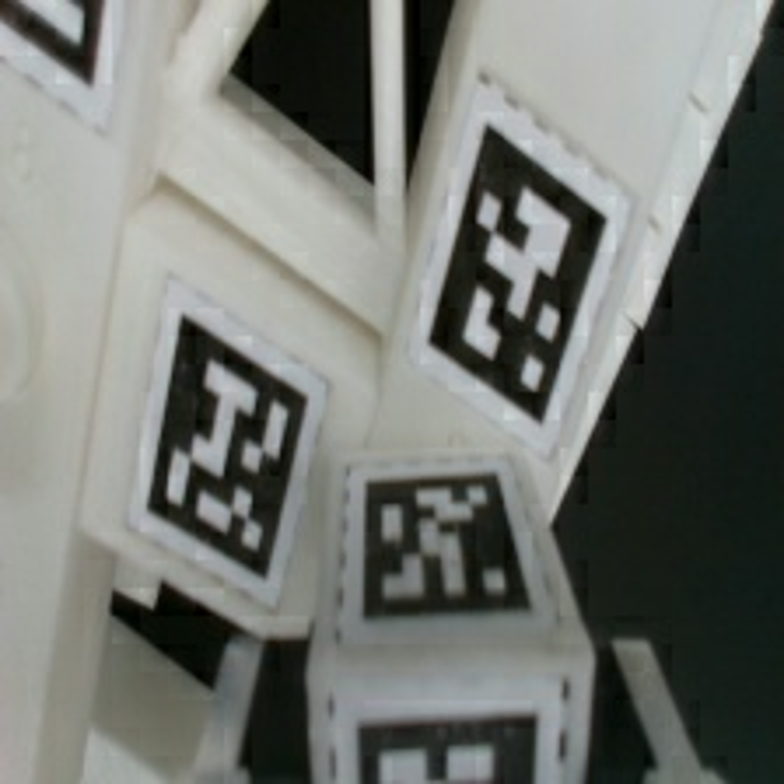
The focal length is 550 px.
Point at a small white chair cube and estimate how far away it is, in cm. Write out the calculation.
Location: (449, 642)
Opposite edges: (320, 619), (579, 619)
Span in pixels = 579 - 320 = 259 px
True span ≈ 2.9 cm
Distance from the camera = focal length × true span / span in pixels = 550 × 2.9 / 259 = 6.2 cm
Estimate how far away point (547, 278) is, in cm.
8.8
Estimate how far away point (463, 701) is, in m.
0.060
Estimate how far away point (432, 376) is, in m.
0.090
